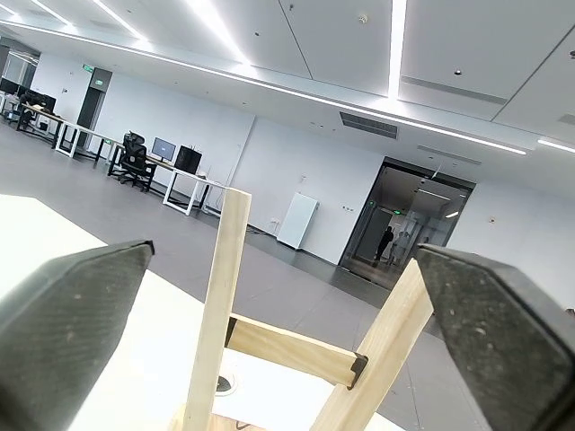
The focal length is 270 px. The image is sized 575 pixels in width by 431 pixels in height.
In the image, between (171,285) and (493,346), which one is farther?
(171,285)

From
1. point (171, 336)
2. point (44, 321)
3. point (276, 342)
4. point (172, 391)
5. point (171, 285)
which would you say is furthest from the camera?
point (171, 285)

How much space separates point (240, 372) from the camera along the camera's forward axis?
0.36 meters

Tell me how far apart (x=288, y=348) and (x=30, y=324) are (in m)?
0.18

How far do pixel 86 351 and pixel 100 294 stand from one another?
0.041 feet

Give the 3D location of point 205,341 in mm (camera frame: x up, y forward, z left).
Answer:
(-72, 178, 53)

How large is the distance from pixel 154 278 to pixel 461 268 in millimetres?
549

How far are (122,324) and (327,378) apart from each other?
0.17 metres

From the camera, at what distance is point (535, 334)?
0.05 meters

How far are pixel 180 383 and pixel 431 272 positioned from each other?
0.32 metres

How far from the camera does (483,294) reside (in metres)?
0.06

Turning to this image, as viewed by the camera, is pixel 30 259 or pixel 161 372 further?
pixel 30 259

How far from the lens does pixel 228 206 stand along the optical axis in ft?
0.58

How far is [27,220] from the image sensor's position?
54.1cm

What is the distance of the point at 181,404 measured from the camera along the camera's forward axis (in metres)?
0.28

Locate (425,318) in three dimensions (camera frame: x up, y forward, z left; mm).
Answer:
(-62, 193, -99)

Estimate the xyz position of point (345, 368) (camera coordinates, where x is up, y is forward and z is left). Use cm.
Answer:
(-10.5, 20.8, -4.5)

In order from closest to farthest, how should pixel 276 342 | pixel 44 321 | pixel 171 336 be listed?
pixel 44 321
pixel 276 342
pixel 171 336

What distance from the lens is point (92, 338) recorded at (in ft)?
0.21

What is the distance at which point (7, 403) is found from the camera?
0.04 meters

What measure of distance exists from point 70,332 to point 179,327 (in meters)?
0.39

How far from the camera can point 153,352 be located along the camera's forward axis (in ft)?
1.09

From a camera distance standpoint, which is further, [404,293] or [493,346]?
[404,293]
